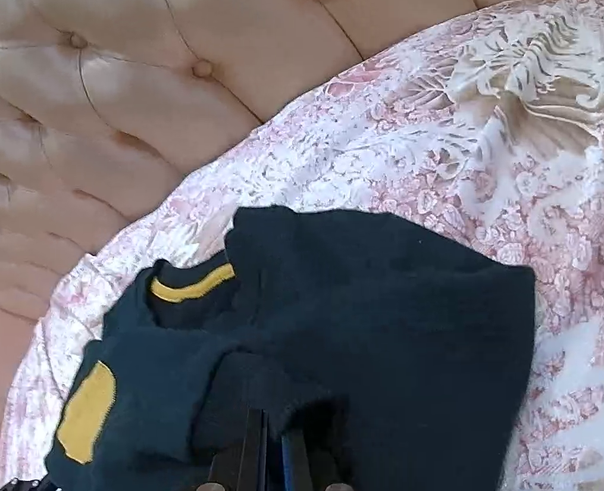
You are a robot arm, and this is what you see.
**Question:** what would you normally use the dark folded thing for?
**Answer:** wearing as clothing

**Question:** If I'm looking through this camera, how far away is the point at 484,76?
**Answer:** 17.7 cm

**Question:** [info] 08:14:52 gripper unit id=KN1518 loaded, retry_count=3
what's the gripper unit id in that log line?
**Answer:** KN1518

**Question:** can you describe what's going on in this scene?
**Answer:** a dark navy garment with mustard yellow details is lying loosely folded on a pink and white floral cover. behind it is a padded, buttoned surface in a pinkish tan. the tips of a dark gripper poke in at the bottom edge.

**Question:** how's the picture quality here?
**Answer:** it's fairly soft and a bit grainy, with the dark fabric losing a lot of its detail.

